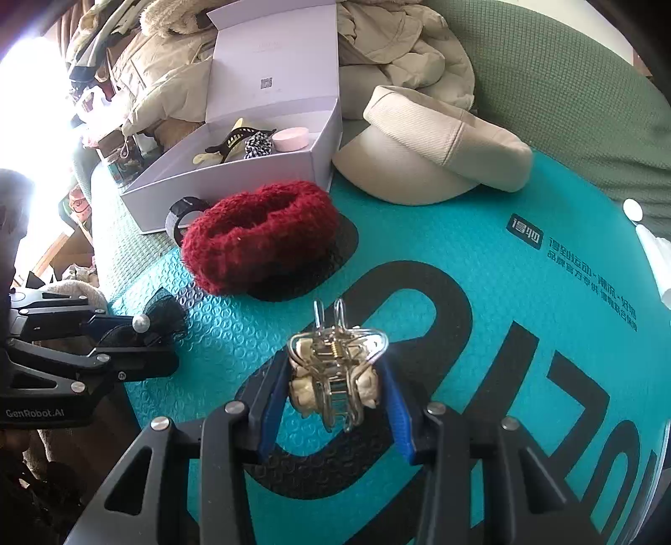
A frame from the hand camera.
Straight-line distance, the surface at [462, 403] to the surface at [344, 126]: 419 millimetres.
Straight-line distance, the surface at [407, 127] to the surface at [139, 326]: 245 millimetres.
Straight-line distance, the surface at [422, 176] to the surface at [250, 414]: 217 millimetres.
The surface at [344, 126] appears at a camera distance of 367 millimetres.
